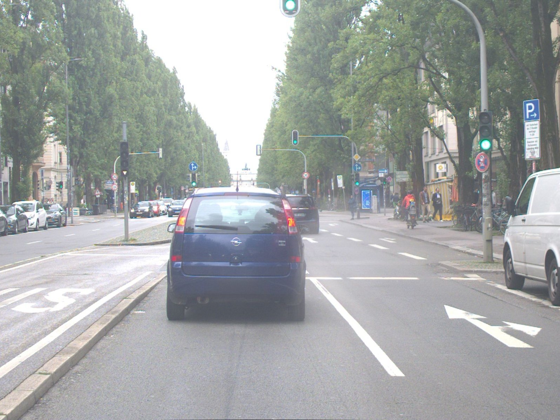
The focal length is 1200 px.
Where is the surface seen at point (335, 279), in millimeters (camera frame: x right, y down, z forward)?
(1017, 1261, 21890)

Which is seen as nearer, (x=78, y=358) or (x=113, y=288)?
(x=78, y=358)

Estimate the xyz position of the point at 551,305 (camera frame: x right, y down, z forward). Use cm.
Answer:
(383, 134, 1703)

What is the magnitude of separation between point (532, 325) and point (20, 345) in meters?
6.17

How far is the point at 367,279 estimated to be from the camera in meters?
21.8

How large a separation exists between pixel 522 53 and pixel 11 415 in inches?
1296

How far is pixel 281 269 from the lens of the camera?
1369 centimetres

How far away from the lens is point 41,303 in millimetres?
15693

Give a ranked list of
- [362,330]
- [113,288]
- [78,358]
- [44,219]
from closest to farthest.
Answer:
[78,358]
[362,330]
[113,288]
[44,219]

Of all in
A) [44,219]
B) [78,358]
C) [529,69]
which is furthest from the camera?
[44,219]

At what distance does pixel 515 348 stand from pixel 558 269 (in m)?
5.40

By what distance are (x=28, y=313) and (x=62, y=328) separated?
1.82 metres

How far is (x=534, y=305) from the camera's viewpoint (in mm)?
17085

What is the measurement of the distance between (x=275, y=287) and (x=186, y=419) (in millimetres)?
5509

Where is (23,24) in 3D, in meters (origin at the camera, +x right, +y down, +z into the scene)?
(-14.92, -10.71, 69.36)

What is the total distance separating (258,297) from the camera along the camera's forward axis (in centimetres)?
1346

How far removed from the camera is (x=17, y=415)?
302 inches

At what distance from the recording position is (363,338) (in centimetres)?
1292

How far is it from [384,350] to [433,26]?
35.5 m

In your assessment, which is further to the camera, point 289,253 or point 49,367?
point 289,253

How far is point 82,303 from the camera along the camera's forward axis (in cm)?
1581

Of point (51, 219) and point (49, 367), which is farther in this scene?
point (51, 219)

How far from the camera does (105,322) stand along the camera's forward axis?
13.2m
